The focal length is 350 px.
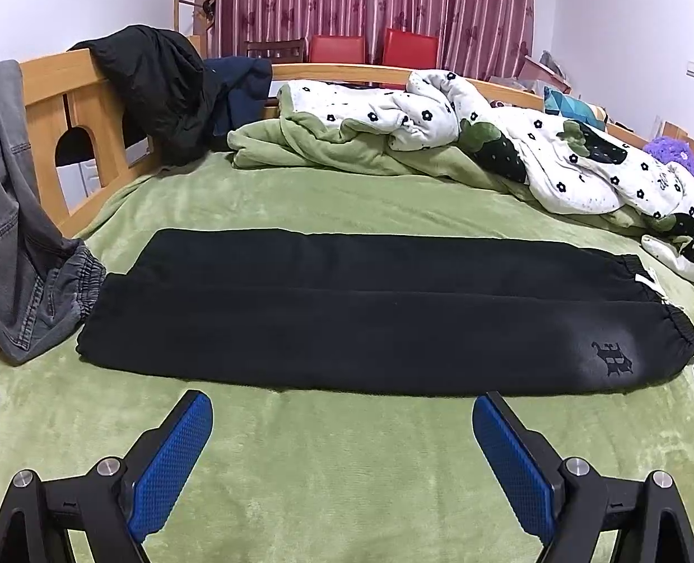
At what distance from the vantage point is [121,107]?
0.624 m

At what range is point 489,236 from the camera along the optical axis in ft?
1.991

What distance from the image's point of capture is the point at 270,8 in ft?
5.830

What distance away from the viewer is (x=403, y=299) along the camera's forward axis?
407mm

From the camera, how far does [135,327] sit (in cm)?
35.6

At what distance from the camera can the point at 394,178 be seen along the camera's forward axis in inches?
31.53

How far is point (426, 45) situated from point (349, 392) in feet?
7.597

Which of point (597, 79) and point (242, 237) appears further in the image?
point (597, 79)

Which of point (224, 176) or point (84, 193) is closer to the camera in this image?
point (84, 193)

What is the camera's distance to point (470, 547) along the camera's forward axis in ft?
0.665

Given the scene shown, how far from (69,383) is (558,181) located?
1.003m

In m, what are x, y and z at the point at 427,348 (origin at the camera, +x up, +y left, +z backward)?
(-0.073, -0.087, -0.362)

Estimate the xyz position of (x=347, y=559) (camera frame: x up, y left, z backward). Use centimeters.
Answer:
(-20.8, -0.1, -19.7)

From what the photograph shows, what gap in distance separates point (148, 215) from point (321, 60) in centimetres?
185.4

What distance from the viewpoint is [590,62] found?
4.976 ft

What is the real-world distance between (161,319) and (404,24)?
2437mm

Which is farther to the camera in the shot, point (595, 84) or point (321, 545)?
point (595, 84)

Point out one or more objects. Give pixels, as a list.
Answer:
- wooden bed rail [52, 74]
